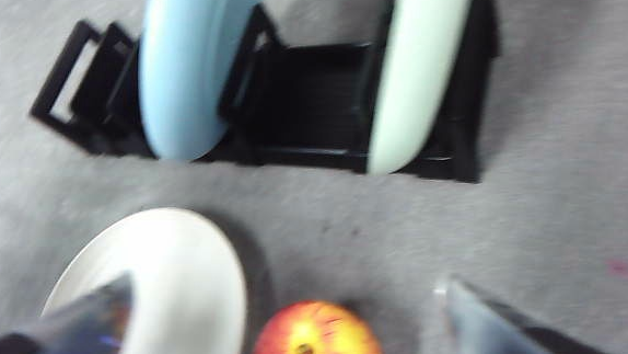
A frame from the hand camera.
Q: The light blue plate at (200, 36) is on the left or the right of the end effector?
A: Left
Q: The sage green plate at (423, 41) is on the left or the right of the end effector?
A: Right
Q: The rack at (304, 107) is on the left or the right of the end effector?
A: Right
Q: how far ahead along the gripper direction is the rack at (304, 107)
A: 31.1 cm
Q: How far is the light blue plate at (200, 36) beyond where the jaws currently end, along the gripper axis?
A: 19.6 cm
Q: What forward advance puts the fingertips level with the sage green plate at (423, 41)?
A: 10.4 cm
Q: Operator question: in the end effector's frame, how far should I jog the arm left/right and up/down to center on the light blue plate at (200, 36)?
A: Left 5.3 cm; up 5.2 cm
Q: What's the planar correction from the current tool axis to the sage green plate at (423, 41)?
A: Right 5.7 cm; up 5.6 cm
